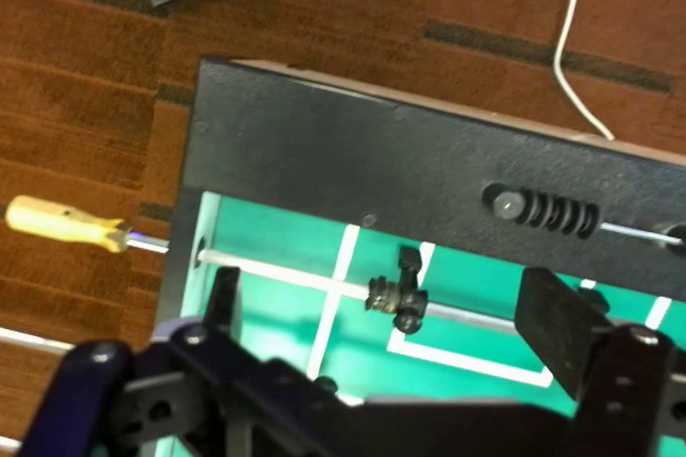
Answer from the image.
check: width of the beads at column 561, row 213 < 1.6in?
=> Yes
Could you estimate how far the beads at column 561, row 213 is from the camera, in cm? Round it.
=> 44cm
